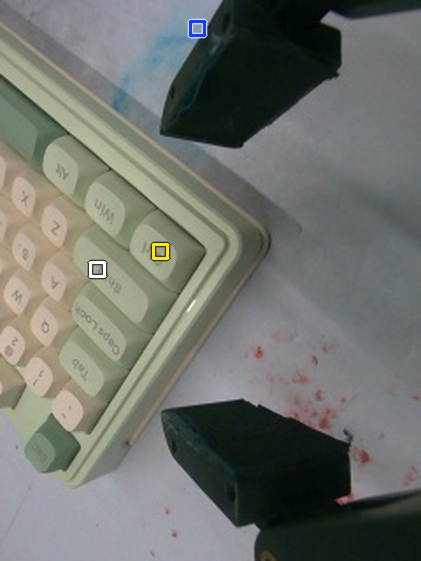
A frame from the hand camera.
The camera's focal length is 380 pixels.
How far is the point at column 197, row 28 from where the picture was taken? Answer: Close to 132 mm.
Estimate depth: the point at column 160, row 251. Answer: Roughly 119 mm.
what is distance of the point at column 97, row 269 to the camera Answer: 133 mm or so.
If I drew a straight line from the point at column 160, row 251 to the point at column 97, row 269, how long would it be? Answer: Estimated: 28 mm.
